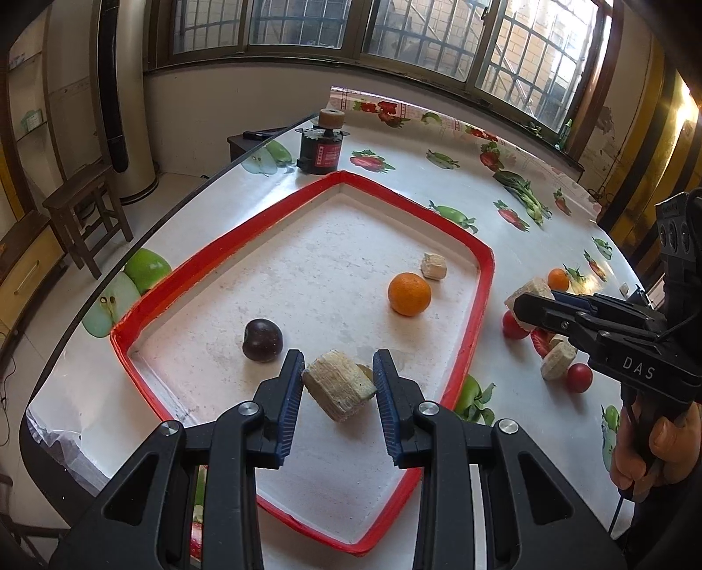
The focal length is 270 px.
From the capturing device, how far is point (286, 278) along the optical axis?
0.734ft

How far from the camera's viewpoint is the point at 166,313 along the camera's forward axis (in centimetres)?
17.4

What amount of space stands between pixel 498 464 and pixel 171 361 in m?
0.191

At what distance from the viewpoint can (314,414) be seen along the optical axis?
15.8cm

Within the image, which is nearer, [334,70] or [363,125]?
[363,125]

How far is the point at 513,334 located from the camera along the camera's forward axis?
0.215m

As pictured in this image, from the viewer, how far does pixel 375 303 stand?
0.223 metres

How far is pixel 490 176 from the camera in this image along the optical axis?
1.692ft

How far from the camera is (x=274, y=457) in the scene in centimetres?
6.4

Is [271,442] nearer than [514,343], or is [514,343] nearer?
[271,442]

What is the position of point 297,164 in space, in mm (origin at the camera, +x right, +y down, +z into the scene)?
(-54, -169, 340)

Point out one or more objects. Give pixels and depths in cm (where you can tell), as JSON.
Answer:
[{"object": "wooden stool", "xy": [79, 186]}, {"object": "small pale chunk", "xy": [432, 266], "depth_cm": 23.7}, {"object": "red-rimmed tray", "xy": [485, 279], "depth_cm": 24.2}, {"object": "dark plum", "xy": [263, 339], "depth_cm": 16.1}]

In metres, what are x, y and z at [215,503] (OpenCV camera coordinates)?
(-0.027, 0.047, 0.040)

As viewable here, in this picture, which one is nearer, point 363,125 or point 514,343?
point 514,343

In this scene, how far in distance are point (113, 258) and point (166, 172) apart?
93.5 centimetres

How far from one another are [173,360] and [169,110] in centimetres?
192.6

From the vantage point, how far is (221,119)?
129.8 centimetres

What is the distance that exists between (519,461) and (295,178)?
364 mm
